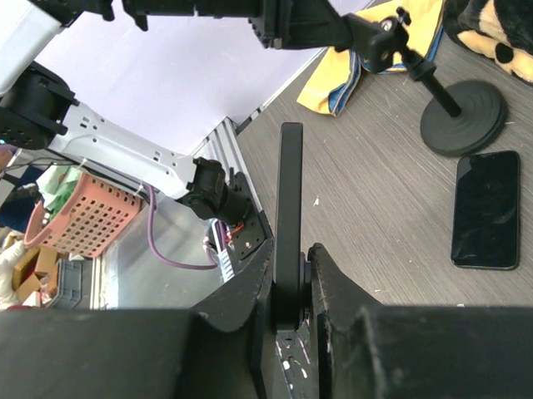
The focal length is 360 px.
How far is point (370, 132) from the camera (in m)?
0.60
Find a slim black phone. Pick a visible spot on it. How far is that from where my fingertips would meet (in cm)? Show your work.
Where the fingertips would meet: at (292, 247), depth ≈ 14.9 cm
Slim black phone: at (289, 191), depth ≈ 10.7 cm
Forward = object depth - fingertip depth = 10.7 - 14.9 = -4.2 cm
Right of the fingertips ≈ 0.0 cm
Down from the fingertips ≈ -2.2 cm
Straight-line distance = √(forward² + right² + down²) = √((-4.2)² + 0.0² + (-2.2)²) = 4.7 cm
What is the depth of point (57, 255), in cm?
316.4
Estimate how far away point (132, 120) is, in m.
0.84
